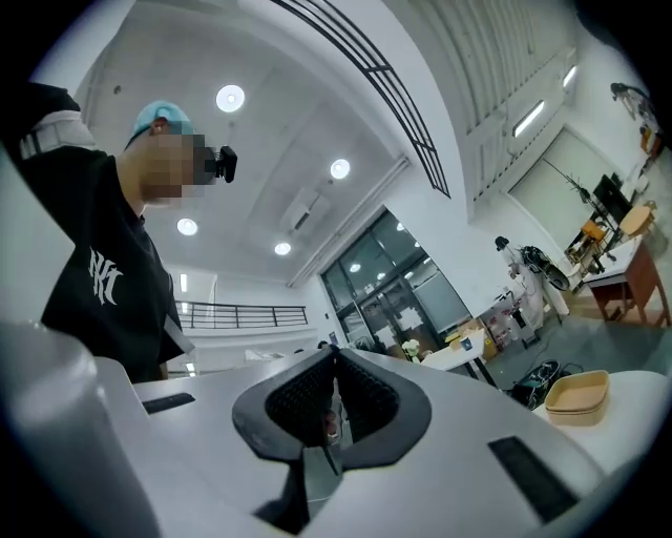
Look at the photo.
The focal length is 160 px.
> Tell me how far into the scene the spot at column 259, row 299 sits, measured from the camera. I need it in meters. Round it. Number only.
5.10
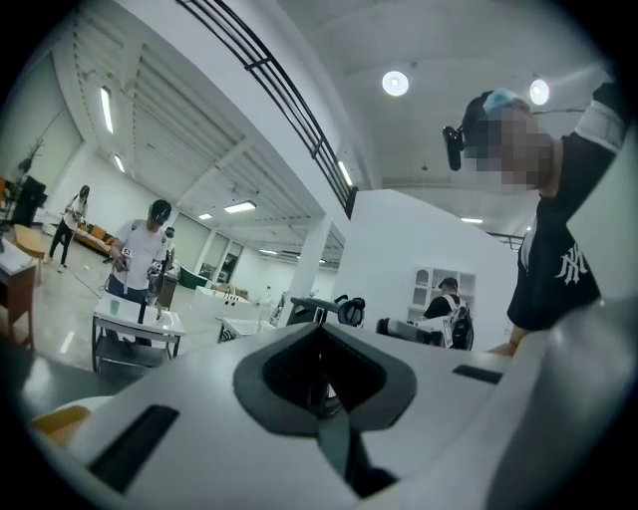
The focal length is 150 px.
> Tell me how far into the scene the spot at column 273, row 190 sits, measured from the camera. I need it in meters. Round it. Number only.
2.40
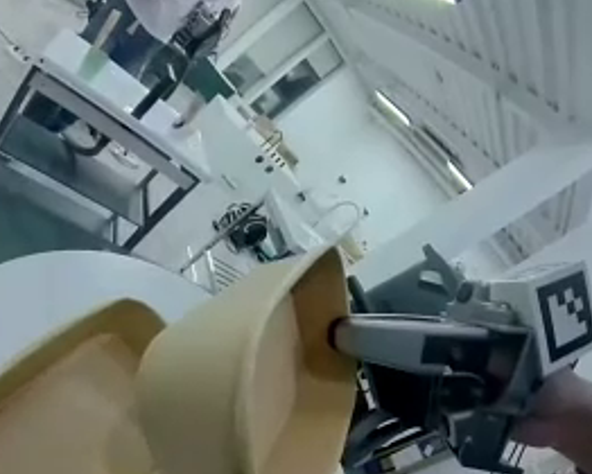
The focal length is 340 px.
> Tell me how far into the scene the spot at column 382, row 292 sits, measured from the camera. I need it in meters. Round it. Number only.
1.48
